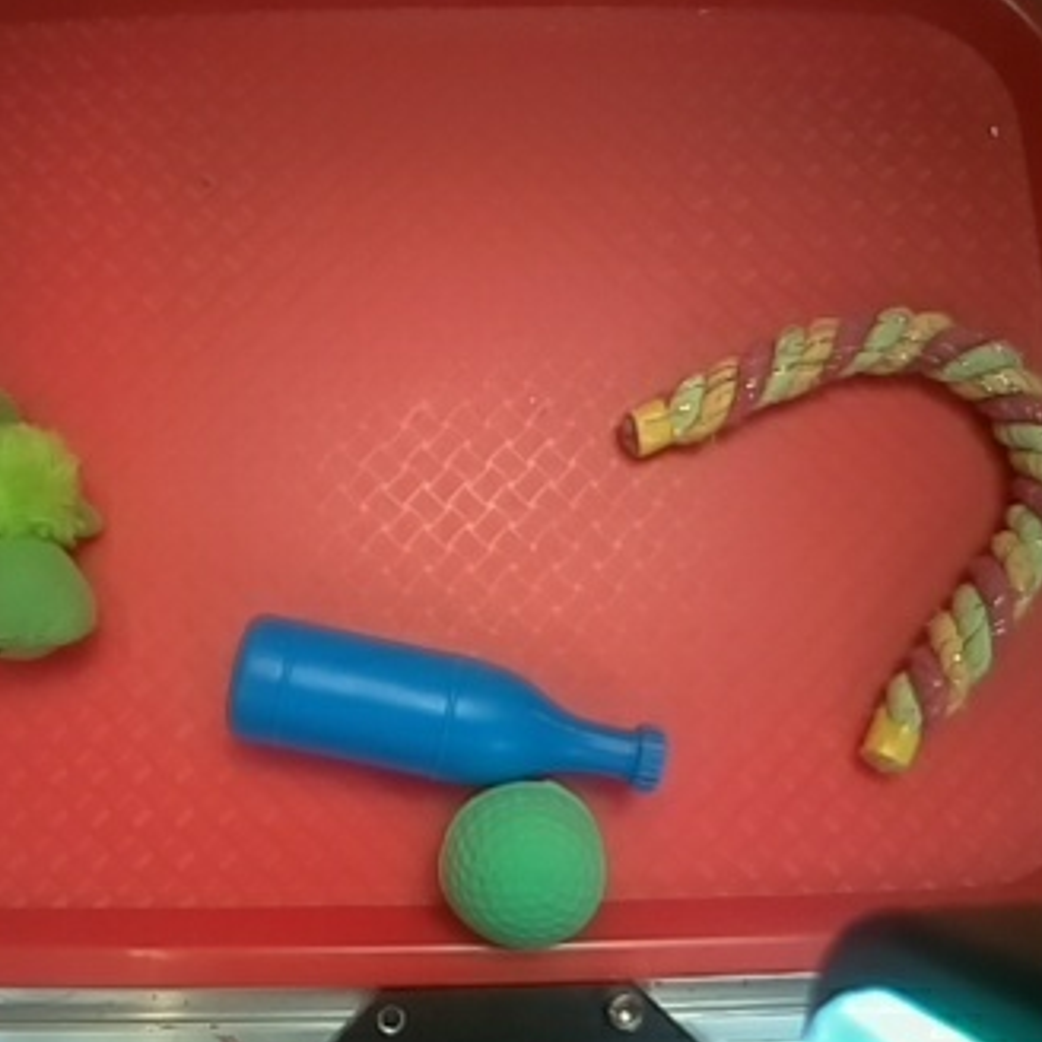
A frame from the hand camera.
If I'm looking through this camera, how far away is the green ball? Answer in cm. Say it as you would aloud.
Twenty-four centimetres.
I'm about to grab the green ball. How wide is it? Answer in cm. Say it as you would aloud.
Four centimetres.
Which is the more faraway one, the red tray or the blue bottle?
The red tray.
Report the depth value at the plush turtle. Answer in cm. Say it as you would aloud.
Twenty-five centimetres.
